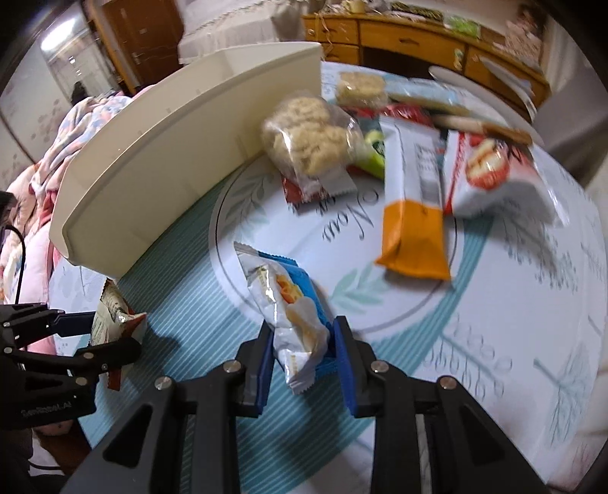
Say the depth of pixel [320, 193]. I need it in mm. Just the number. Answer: 166
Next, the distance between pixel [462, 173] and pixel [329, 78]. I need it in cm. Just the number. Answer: 28.6
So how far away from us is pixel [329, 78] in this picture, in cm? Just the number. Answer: 28.7
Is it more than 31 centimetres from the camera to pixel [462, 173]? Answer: No.
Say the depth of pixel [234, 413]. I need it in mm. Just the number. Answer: 65
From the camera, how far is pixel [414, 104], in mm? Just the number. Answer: 170
